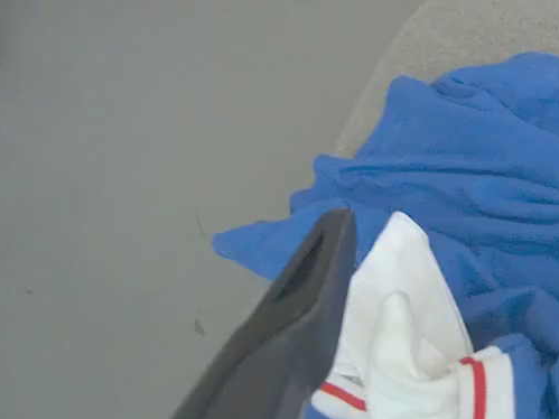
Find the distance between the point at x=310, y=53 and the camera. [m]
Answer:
0.880
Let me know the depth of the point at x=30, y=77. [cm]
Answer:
112.1
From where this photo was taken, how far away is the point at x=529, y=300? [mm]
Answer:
204
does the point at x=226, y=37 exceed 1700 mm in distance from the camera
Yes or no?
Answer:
No
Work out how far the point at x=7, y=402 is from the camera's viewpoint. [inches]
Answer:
33.1
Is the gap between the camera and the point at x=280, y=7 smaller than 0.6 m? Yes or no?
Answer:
No
